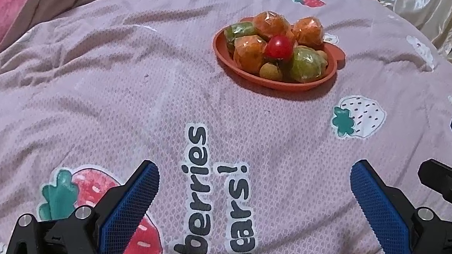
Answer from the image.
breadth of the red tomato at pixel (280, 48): 2.9 cm.
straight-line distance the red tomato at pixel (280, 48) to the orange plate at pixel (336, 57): 8.6 cm.
